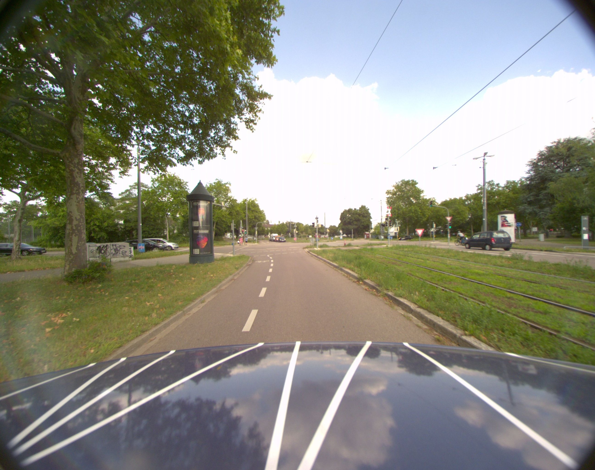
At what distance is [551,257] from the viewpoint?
12822 mm

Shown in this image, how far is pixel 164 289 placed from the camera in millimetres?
6227

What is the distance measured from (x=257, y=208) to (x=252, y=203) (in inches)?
89.7

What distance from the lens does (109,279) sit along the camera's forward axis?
23.8ft

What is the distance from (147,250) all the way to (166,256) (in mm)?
6309

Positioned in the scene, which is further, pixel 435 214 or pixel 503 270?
pixel 435 214

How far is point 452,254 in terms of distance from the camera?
14.3m

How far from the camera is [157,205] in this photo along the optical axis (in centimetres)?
3950

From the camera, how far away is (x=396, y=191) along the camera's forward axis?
6293 centimetres

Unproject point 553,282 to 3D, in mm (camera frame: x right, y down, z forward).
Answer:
(8005, 1433, 6573)

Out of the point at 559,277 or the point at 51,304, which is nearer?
the point at 51,304

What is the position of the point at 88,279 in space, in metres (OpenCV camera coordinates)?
(-6.49, 1.31, 6.46)

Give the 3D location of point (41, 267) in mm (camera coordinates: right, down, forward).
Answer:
(-15608, 1848, 12677)

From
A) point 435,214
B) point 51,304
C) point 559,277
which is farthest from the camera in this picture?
point 435,214

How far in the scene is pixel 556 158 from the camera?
3689 cm

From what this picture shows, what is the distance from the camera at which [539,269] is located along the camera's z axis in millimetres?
8329

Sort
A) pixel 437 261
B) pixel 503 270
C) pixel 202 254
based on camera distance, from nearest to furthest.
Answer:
pixel 503 270 < pixel 437 261 < pixel 202 254

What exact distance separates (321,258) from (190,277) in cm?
756

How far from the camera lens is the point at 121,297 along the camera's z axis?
18.4ft

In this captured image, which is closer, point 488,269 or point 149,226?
point 488,269

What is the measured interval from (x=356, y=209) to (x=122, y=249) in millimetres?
73151

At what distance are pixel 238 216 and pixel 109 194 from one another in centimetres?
3267

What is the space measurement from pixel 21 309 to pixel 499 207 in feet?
212
